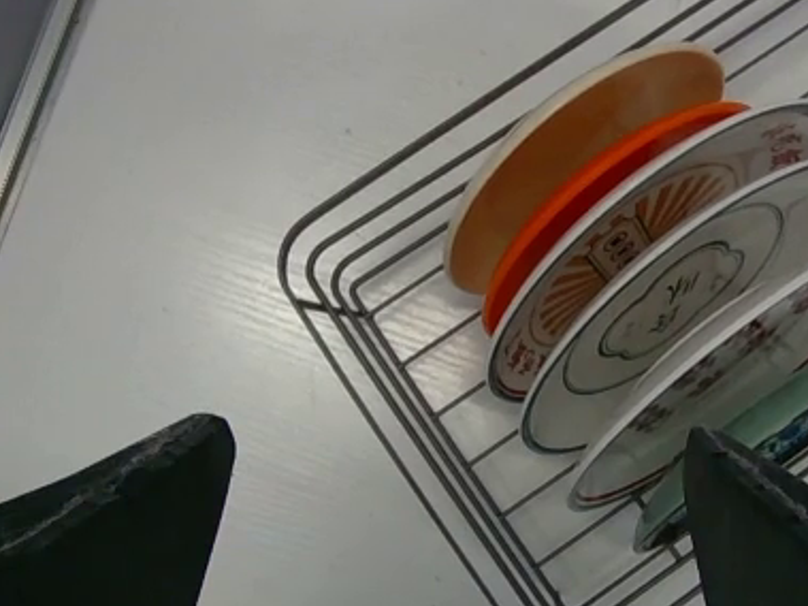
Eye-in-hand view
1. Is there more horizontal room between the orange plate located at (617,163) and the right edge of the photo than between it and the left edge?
No.
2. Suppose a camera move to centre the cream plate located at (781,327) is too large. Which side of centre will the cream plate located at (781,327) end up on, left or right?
Left.
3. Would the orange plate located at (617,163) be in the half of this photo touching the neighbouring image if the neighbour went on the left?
No.
